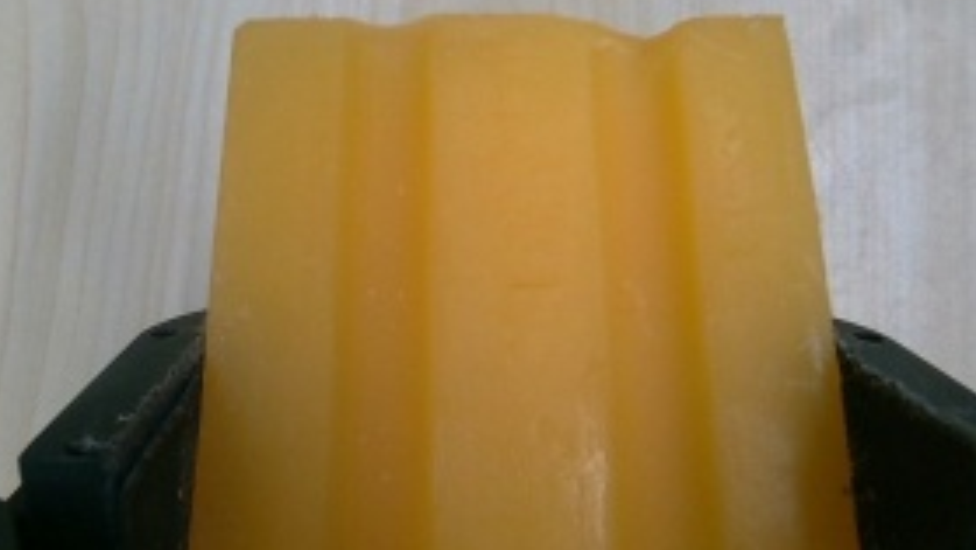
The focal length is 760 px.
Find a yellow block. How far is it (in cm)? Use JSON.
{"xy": [522, 527], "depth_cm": 7.4}
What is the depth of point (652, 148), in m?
0.084
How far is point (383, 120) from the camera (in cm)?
8.5
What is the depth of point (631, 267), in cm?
8.0
